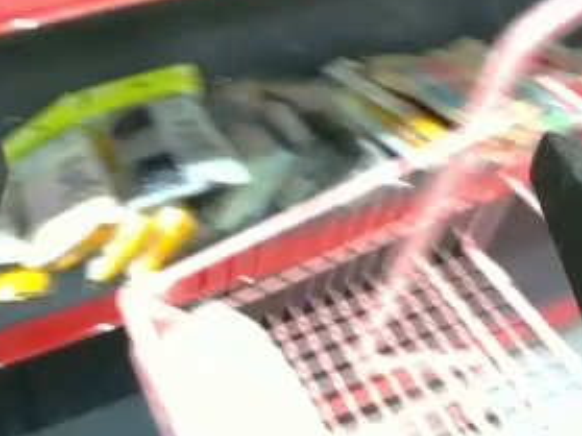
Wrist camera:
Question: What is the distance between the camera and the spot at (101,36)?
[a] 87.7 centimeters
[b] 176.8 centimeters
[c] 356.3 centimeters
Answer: a

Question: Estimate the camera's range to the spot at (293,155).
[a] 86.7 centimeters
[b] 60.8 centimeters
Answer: a

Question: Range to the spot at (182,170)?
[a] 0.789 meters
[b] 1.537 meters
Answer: a

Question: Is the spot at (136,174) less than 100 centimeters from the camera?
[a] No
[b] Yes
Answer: b

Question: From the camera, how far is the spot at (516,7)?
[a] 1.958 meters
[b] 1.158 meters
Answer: b

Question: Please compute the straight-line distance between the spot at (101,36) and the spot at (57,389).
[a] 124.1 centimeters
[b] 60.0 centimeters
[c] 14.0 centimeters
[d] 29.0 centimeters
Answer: b

